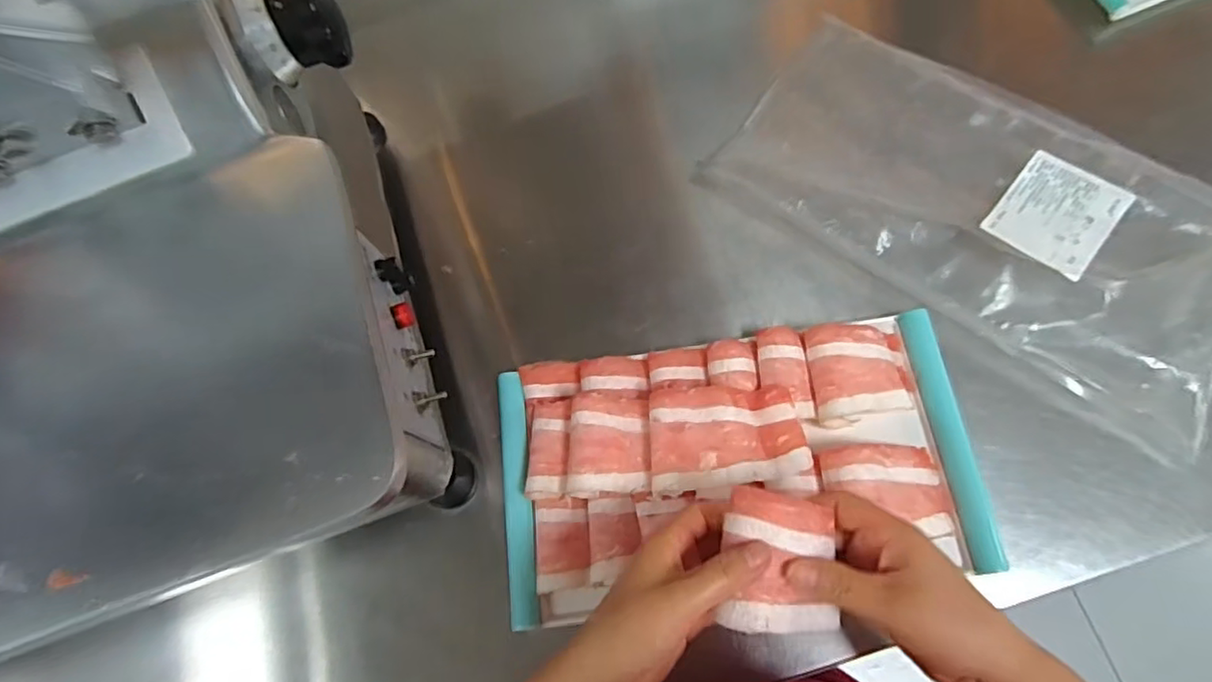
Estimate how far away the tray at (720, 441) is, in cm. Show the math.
Edge pixels: (504, 499), (970, 441)
Real size ≈ 35.5 cm
Apparent size = sqrt((970 - 504)^2 + (499 - 441)^2) = 470 px
Focal length ≈ 630 px
Depth = focal length * real size / apparent size = 630 * 35.5 / 470 = 47.6 cm
